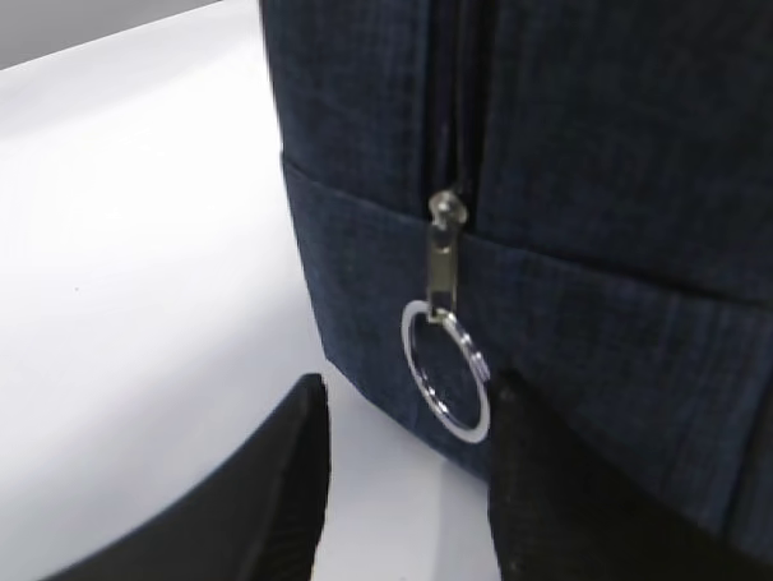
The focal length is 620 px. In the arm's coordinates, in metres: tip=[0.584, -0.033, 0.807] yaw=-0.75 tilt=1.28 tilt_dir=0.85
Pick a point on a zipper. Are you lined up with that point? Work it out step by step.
Zipper: pixel (443, 249)
Where the gripper would land, going straight down: (422, 548)
Offset right in the picture: about 0.010 m
Offset up in the picture: about 0.015 m
Picture right, in the arm's axes = (cos(yaw), sin(yaw)) = (cos(-0.75), sin(-0.75)) = (0.732, -0.682)
Picture up, in the arm's axes = (-sin(yaw), cos(yaw)) = (0.682, 0.732)
Move = offset right * picture right + offset up * picture up = 0.010 * (0.732, -0.682) + 0.015 * (0.682, 0.732) = (0.018, 0.004) m
Goal = tip + move = (0.584, -0.033) + (0.018, 0.004) = (0.602, -0.029) m
Length of the move = sqrt(0.018^2 + 0.004^2) = 0.018 m
Lined up (within 0.02 m)? 0.018 < 0.02, so yes
